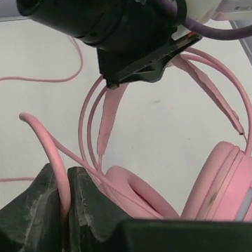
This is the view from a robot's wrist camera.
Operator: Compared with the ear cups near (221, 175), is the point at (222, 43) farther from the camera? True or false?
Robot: True
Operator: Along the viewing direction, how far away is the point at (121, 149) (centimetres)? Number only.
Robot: 61.2
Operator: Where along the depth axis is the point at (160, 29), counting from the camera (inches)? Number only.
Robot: 10.2
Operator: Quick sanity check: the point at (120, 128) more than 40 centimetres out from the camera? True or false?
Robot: True
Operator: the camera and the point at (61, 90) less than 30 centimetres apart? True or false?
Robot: False
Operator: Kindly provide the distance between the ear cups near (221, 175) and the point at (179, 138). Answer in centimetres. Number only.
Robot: 37.5
